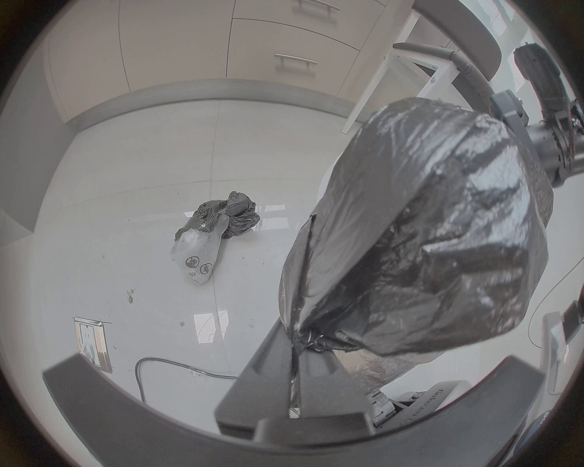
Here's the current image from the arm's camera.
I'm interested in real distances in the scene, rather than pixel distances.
how far between the spot at pixel (261, 123) and the spot at pixel (206, 347)
A rough figure will do.
Answer:
roughly 67 cm
How far is the spot at pixel (310, 154) located from the spot at pixel (277, 100)? A rough figure will do.
Answer:
roughly 36 cm
Determine whether the spot at pixel (207, 354) is positioned farther from the camera than the spot at pixel (261, 123).
Answer:
no
What's the straight distance from the spot at pixel (207, 354) over to the spot at pixel (193, 202)? A rough figure will do.
Answer:
roughly 33 cm
Let me know the depth of the spot at pixel (217, 295). A rough figure will do.
Answer:
roughly 28 cm
camera-to-spot at pixel (310, 154) minus camera-to-spot at pixel (206, 347)? A rough figure will do.
Answer:
roughly 26 cm
